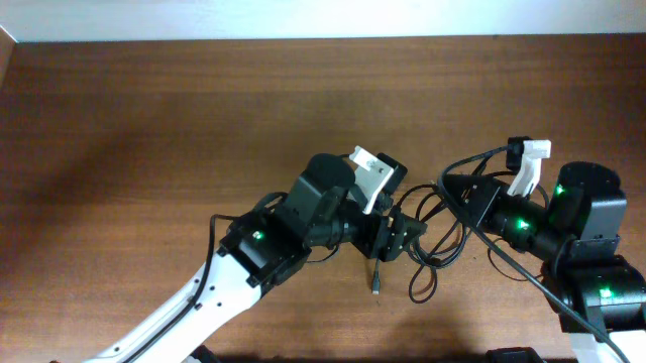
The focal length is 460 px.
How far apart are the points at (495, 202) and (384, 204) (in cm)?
18.4
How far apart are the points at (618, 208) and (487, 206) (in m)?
0.137
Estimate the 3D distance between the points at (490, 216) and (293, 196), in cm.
24.5
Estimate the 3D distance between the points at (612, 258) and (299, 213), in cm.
33.6
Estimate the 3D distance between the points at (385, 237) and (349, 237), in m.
0.048
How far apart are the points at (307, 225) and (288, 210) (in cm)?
2.9
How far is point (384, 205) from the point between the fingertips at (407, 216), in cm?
4.1
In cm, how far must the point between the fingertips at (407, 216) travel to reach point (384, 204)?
4.2
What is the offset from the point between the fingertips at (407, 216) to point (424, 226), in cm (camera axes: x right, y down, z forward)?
1.7, 1.1, -3.7
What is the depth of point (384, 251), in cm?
60.3
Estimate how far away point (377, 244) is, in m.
0.588
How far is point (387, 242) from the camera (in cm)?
59.8
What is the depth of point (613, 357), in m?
0.427
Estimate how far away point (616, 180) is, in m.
0.468
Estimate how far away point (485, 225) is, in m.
0.566
